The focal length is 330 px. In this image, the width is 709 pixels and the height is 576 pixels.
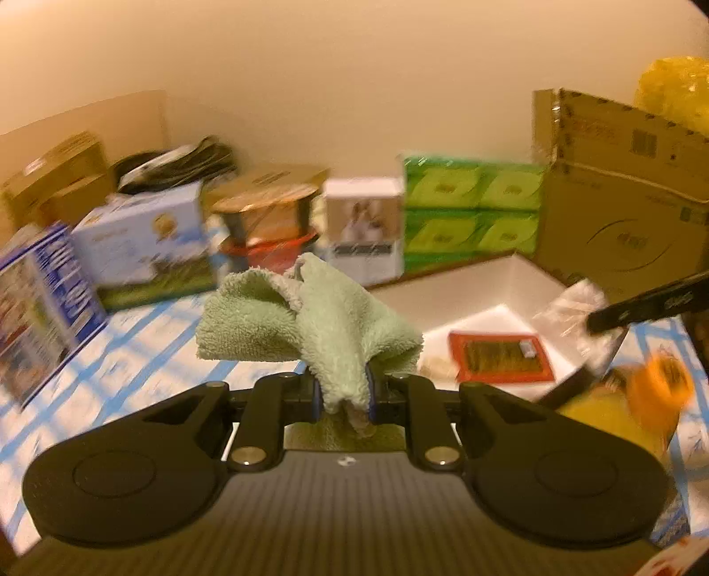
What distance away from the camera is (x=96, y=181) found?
0.799 metres

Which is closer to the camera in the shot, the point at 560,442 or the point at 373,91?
the point at 560,442

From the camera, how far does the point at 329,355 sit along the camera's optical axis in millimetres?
114

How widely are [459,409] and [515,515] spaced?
0.154 feet

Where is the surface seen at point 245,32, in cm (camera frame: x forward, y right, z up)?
(100.7, -40.1, 99.9)

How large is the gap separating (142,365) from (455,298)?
20.33 inches

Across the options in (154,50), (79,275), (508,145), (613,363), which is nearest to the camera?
(613,363)

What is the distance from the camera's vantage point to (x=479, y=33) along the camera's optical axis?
30.62 inches

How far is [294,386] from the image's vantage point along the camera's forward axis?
0.103 metres

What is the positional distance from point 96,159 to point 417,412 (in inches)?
51.55

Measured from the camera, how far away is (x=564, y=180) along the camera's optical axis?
461mm

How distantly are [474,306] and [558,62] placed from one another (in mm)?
899

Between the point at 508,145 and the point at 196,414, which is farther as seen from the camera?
the point at 508,145

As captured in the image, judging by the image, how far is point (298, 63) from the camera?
1.028 meters

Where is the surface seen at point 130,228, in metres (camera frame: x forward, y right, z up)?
(0.517, -0.399, 0.097)

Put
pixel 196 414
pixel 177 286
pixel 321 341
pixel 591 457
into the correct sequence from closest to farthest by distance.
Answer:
pixel 591 457 < pixel 196 414 < pixel 321 341 < pixel 177 286

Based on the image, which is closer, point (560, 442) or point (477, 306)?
point (560, 442)

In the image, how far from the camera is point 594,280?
1.698ft

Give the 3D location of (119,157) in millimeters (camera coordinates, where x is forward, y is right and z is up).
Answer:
(1156, -1013, 551)

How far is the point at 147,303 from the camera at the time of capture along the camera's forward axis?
593 millimetres

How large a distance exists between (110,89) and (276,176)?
37.39 inches

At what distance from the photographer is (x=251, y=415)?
0.075 m

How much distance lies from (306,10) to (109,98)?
0.930m
